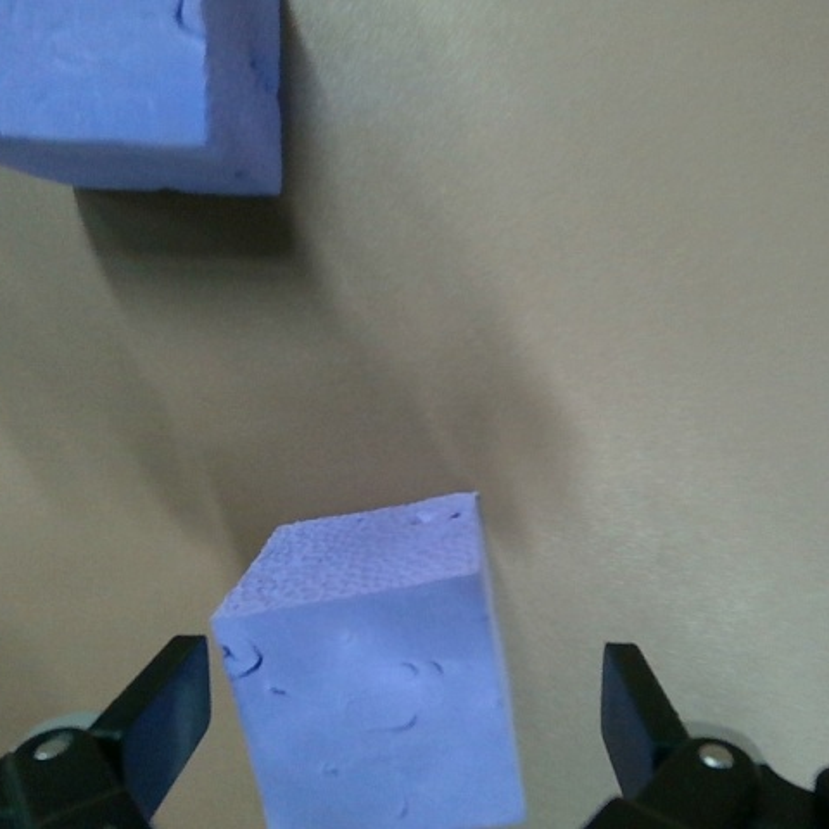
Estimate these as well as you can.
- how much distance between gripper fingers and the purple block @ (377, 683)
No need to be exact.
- about 2 centimetres
